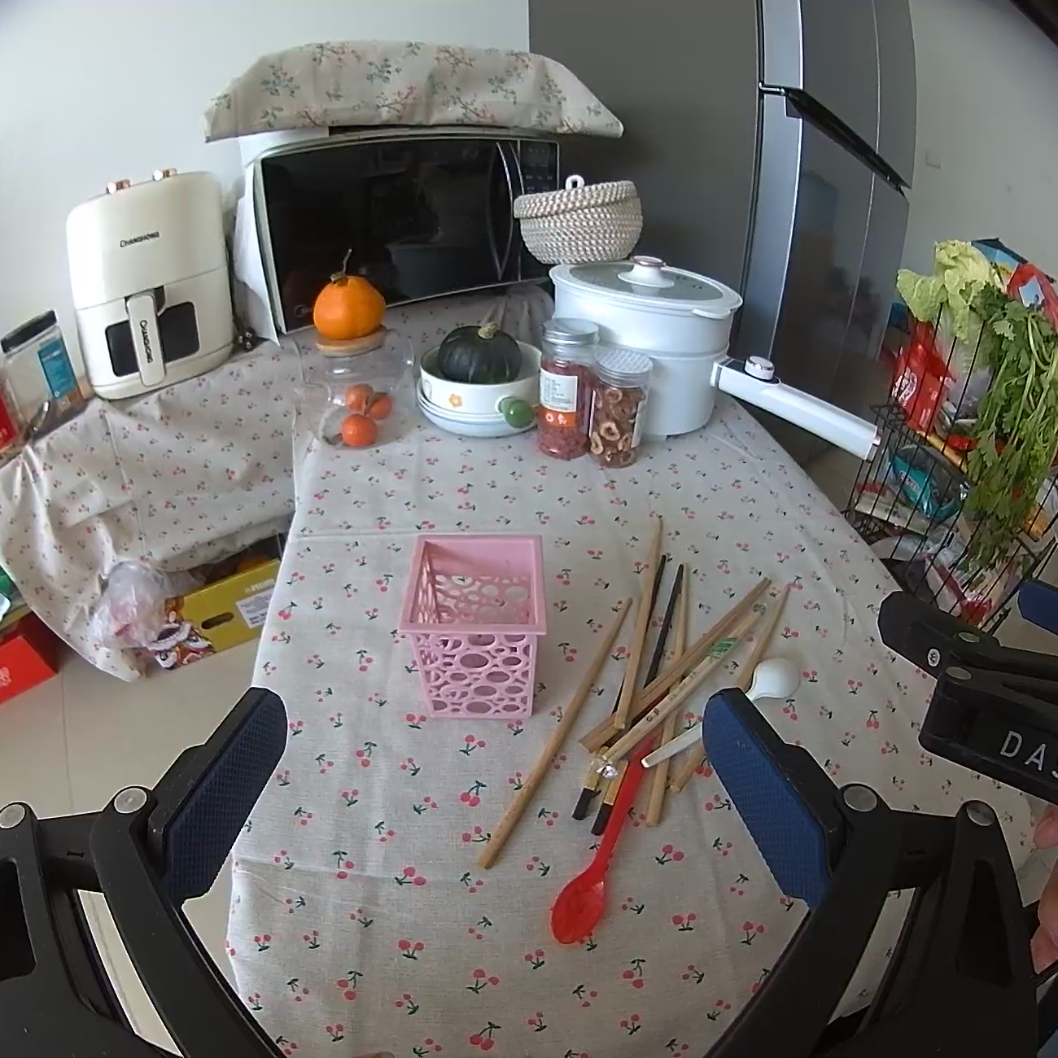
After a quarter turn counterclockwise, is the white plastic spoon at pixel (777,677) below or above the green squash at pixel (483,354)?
Above
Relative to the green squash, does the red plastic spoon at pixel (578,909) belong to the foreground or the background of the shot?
The foreground
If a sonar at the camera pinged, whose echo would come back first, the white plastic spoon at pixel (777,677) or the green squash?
The white plastic spoon
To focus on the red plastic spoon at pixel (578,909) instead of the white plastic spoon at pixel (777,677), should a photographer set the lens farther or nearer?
Nearer
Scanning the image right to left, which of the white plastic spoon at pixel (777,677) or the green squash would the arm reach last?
The green squash
